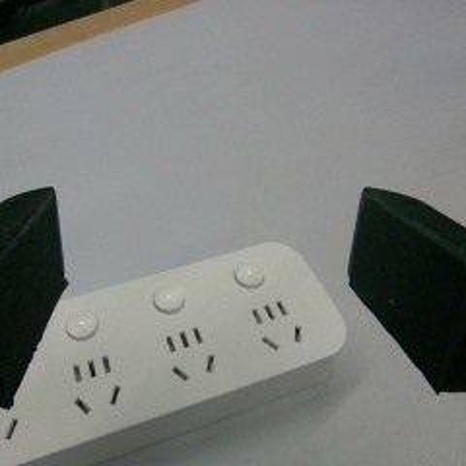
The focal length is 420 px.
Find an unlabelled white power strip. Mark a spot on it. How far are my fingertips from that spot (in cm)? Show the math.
Where the fingertips would meet: pixel (197, 214), depth ≈ 10.8 cm
Unlabelled white power strip: pixel (175, 354), depth ≈ 18.6 cm
Ahead = object depth - fingertip depth = 18.6 - 10.8 = 7.8 cm
Right of the fingertips ≈ -0.6 cm
Down from the fingertips ≈ 5.8 cm
Distance = sqrt(ahead^2 + right^2 + down^2) = sqrt(7.8^2 + (-0.6)^2 + 5.8^2) = 9.7 cm
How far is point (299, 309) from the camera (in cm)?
19.9
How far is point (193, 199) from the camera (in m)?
0.29
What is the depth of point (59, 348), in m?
0.19
